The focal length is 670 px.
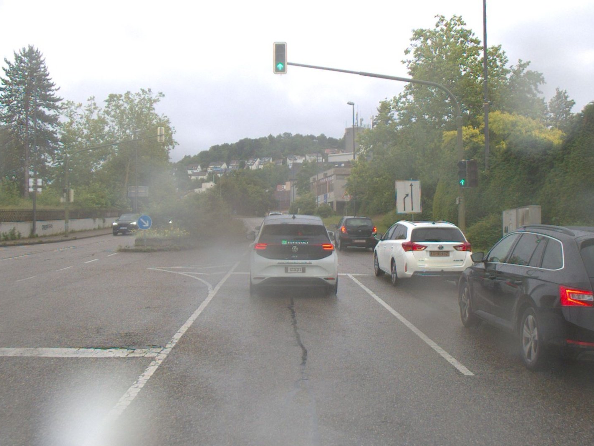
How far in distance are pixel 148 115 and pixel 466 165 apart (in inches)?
2299

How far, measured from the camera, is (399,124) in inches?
1980

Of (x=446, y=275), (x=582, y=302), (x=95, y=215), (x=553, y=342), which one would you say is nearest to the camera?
(x=582, y=302)

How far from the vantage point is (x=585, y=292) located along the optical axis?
244 inches

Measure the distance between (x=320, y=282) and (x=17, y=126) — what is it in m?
67.6

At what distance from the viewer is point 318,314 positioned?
10.8m

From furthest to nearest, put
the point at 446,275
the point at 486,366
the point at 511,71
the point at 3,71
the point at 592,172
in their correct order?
1. the point at 3,71
2. the point at 511,71
3. the point at 592,172
4. the point at 446,275
5. the point at 486,366

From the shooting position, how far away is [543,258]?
7285mm

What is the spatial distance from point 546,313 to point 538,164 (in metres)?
15.9

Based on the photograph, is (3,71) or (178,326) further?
(3,71)

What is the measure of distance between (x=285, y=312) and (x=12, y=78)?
69.9 meters

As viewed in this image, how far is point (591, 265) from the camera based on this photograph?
241 inches

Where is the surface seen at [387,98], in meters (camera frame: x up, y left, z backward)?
(9.36, -7.10, -52.89)

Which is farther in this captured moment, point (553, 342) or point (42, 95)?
point (42, 95)

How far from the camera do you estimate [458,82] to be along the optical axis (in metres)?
44.8

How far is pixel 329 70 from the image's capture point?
22250 mm

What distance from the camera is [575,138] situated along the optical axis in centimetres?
1961

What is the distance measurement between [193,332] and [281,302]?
3609 millimetres

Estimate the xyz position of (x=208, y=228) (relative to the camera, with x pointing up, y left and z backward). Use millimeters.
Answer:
(-256, 4439, -33967)

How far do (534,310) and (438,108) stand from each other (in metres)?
40.3

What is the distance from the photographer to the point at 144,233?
28420 mm

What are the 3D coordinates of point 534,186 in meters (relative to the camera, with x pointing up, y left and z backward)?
(1.12, -7.61, -21.54)

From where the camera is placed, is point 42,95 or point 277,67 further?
point 42,95
